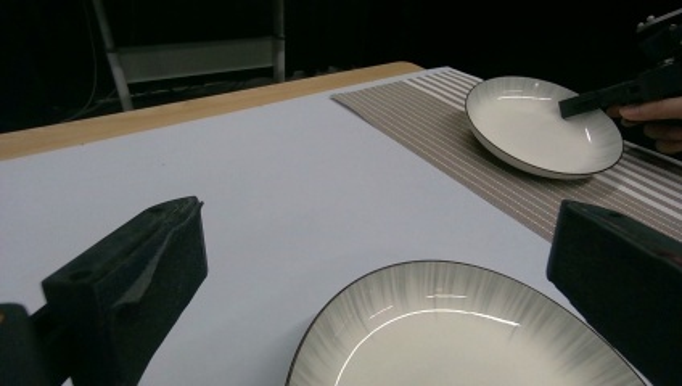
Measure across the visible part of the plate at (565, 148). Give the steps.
Real span ≈ 17.8 cm
Edges: (469, 91), (613, 163)
Apparent span = √((613 - 469)² + (163 - 91)²) = 161 px
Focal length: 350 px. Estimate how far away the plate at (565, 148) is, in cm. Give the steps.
Depth = focal length · real span / apparent span = 350 · 17.8 / 161 = 38.7 cm
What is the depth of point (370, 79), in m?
0.63
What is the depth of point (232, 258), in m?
0.26
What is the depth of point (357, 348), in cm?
20.0
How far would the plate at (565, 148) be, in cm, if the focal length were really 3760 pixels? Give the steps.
Depth = focal length · real span / apparent span = 3760 · 17.8 / 161 = 415.7 cm
